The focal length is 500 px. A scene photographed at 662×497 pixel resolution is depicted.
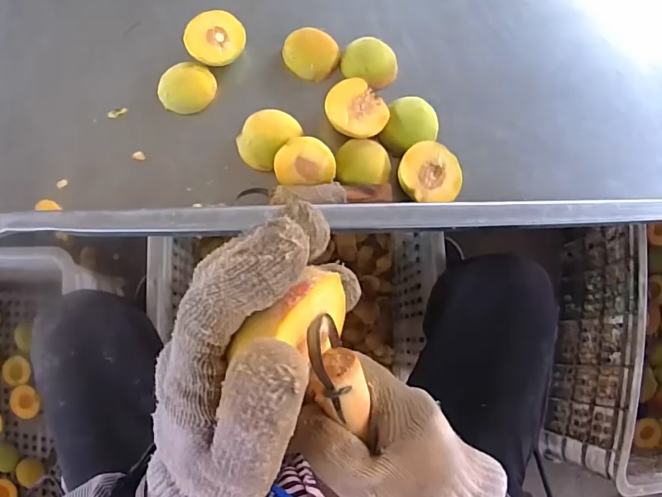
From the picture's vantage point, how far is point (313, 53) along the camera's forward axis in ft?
1.60

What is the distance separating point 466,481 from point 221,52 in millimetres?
435

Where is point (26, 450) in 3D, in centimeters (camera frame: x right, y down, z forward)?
(-53.3, 38.4, 74.3)

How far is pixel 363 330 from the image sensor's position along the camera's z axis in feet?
2.81

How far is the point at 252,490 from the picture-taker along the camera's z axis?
7.47 inches

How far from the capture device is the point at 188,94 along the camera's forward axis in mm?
476

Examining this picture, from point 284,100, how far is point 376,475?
395 millimetres

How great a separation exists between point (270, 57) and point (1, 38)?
347 mm

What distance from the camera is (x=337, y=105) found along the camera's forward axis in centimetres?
47.1

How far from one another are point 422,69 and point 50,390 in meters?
0.49

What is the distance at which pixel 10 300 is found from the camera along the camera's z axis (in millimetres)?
794

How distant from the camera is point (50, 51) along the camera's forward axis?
1.619ft

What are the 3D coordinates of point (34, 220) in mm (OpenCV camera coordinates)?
(-266, -24, 398)

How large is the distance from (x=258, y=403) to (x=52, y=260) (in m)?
0.52

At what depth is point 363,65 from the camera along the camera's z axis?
0.49m

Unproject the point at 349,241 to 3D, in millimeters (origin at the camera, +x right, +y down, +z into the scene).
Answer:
(31, -11, 850)

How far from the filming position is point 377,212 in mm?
433
